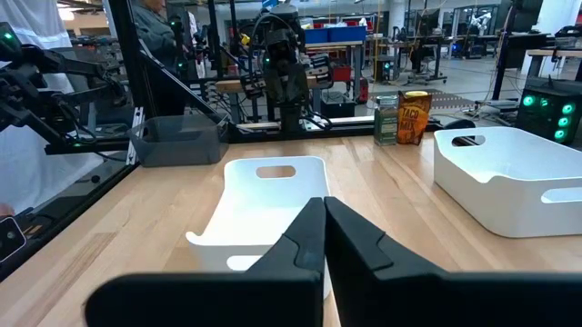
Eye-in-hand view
Q1. What's the camera depth reading for the spot at (251, 152)? (in m) Tell me briefly.
A1. About 0.691 m from the camera.

Q2. Which one's further back, the spot at (552, 79) or the spot at (359, 131)? Answer in a sentence.
A2. The spot at (552, 79) is further away.

Q3. From where this photo was taken, how far away is the spot at (216, 24)? (in m) Tell me briefly.
A3. Approximately 2.207 m.

